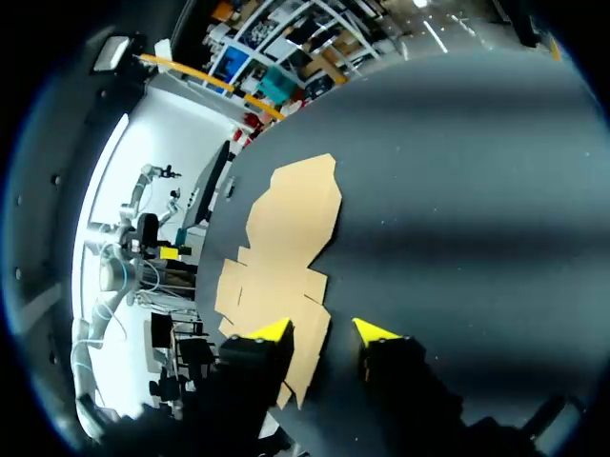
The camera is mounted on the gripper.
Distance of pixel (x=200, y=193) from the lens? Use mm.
1361 mm
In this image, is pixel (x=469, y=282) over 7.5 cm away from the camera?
yes
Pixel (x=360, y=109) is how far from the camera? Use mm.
287 mm
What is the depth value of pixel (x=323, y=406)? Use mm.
196 mm
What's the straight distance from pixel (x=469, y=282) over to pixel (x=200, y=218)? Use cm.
149 cm
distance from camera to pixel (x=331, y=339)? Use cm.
22 cm
